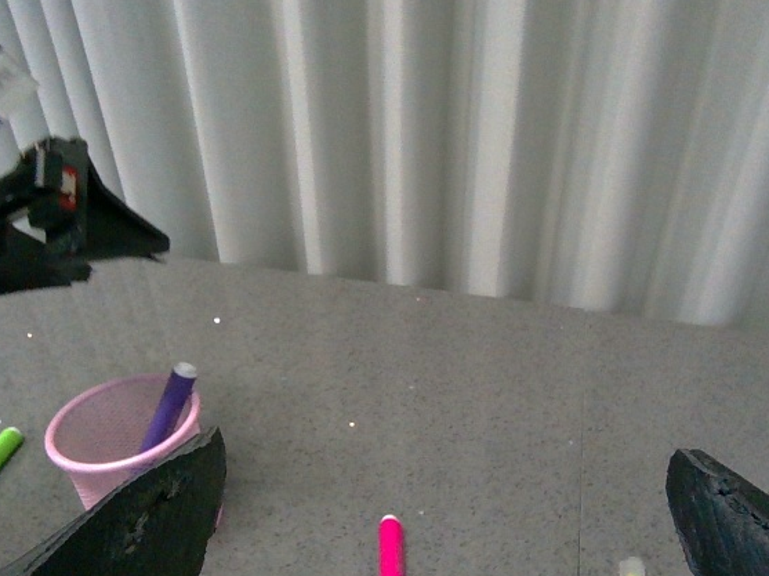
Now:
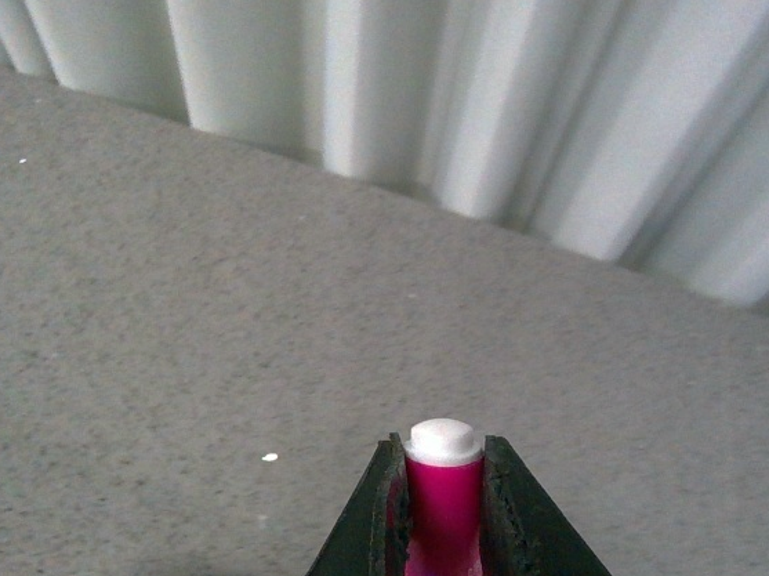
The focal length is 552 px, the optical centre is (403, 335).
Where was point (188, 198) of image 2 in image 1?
[216, 291]
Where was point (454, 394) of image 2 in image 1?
[385, 362]
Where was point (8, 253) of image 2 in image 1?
[103, 323]
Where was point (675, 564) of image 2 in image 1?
[538, 429]
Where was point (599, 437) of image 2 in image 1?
[487, 375]
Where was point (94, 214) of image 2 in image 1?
[156, 303]
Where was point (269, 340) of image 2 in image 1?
[263, 347]
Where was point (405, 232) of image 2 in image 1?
[357, 294]
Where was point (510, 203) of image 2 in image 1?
[428, 271]
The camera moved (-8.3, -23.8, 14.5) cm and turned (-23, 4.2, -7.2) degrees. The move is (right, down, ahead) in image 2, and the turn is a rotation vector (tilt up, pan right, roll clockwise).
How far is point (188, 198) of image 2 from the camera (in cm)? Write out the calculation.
In image 1: (216, 291)
Lens distortion: small
With the camera's turn undone = (216, 291) rotated by (23, -4.2, 7.2) degrees = (164, 10)
Parallax in y = 10 − 198 = -188 px
Pixels from centre = 10 − 335 = -325 px
Depth = (focal length × move down − pixels from centre × move ahead) ÷ parallax = (552 × (-23.8) − (-325) × 14.5) ÷ (-188) = (-13137.6 − (-4712.5)) ÷ (-188) = -8425.1 ÷ (-188) = 44.8 cm
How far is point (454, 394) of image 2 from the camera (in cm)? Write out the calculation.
In image 1: (385, 362)
Lens distortion: small
With the camera's turn undone = (385, 362) rotated by (23, -4.2, 7.2) degrees = (353, 126)
Parallax in y = 126 − 394 = -268 px
Pixels from centre = 126 − 335 = -209 px
Depth = (focal length × move down − pixels from centre × move ahead) ÷ parallax = (552 × (-23.8) − (-209) × 14.5) ÷ (-268) = (-13137.6 − (-3030.5)) ÷ (-268) = -10107.1 ÷ (-268) = 37.7 cm
